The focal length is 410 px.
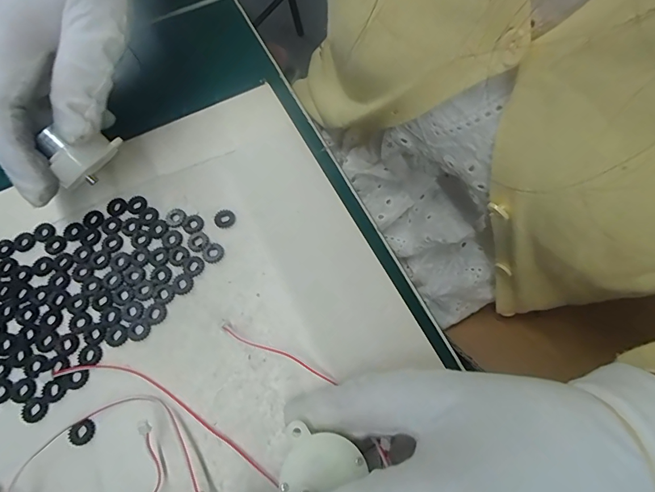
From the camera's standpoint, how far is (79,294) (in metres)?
0.204

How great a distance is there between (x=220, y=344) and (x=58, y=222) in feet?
0.384

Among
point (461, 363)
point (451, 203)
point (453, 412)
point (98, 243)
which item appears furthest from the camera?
point (451, 203)

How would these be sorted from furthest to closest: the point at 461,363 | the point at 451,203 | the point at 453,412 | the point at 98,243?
the point at 451,203 > the point at 98,243 > the point at 461,363 > the point at 453,412

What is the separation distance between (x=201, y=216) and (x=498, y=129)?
0.504 feet

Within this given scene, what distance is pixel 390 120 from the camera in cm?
24.2

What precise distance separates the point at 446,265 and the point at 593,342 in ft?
0.367

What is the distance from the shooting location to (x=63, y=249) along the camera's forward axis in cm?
21.6

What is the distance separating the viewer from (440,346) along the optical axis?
0.605ft

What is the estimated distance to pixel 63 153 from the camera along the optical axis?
0.648 ft

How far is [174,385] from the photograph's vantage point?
186 millimetres

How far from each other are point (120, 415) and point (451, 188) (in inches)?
9.89

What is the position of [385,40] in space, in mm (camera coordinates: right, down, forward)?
(27, -97, 191)

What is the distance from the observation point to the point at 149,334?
0.196 metres

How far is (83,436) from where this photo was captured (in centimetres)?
17.6

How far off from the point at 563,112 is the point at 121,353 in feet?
0.713

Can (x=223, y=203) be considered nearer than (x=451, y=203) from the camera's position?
Yes

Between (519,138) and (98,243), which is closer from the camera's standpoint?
(519,138)

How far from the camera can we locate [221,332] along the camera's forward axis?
19.5cm

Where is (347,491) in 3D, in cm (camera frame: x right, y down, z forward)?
(0.6, 8.0, 13.3)

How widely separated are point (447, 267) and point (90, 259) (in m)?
0.251

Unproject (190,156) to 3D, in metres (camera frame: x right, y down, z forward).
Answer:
(-0.080, -0.052, 0.239)

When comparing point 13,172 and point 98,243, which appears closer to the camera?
point 13,172
